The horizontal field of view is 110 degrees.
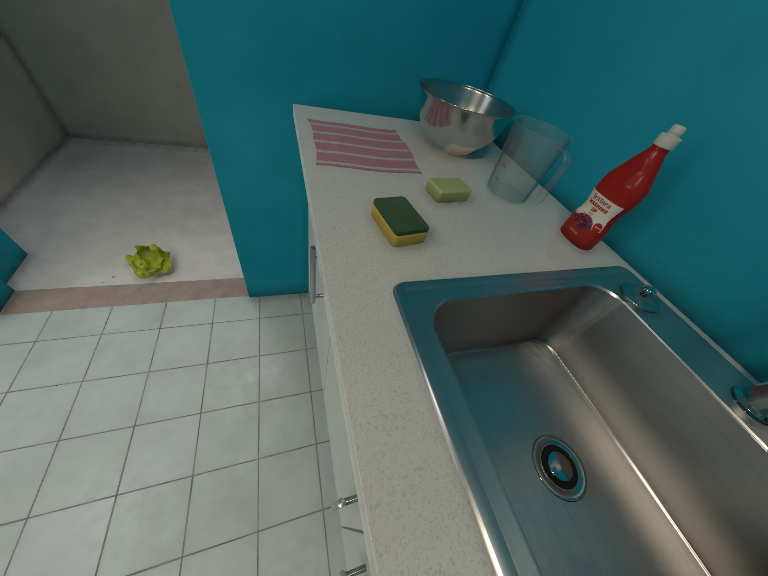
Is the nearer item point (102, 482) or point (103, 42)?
point (102, 482)

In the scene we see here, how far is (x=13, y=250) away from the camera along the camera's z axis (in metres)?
1.207

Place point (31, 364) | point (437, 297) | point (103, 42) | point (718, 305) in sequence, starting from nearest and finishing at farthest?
point (437, 297) < point (718, 305) < point (31, 364) < point (103, 42)

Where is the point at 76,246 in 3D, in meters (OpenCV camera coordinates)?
(-1.547, -0.209, 1.356)

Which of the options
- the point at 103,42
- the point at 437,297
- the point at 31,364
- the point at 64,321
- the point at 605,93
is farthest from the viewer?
the point at 103,42

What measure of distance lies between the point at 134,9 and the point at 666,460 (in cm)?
288.1

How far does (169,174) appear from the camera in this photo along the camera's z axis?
1867 mm

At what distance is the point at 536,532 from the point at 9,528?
1.343m

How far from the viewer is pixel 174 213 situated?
1.640 m

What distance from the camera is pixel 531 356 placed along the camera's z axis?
22.37 inches

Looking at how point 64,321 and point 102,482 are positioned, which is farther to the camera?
point 64,321

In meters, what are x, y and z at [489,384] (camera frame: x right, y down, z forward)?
(0.198, 0.181, 0.506)

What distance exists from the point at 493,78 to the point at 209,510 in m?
1.645

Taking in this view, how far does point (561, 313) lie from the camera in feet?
1.760

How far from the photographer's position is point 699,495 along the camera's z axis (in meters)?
0.391

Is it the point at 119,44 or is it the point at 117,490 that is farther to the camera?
the point at 119,44

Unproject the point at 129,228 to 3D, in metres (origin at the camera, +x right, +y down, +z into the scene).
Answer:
(-1.413, -0.330, 1.497)

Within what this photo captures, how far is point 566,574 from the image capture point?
35.2 cm

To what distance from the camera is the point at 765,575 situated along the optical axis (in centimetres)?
33.9

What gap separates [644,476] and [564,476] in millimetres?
152

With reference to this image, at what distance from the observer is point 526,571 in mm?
213

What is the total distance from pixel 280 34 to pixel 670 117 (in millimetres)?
858

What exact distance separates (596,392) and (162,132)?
2897 millimetres
